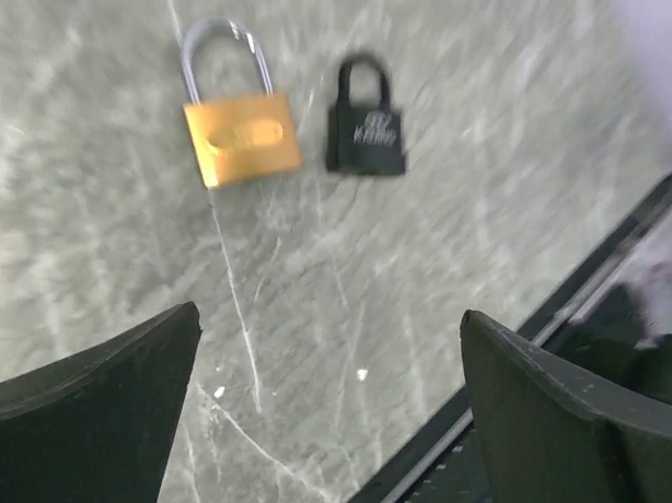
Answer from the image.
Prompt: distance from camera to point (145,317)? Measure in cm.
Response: Around 30.6cm.

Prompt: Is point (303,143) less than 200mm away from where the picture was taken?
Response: nope

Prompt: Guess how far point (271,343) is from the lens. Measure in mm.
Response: I'd say 342mm.

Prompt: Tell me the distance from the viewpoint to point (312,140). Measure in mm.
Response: Looks like 352mm.

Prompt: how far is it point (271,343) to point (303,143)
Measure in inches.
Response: Approximately 5.5in.

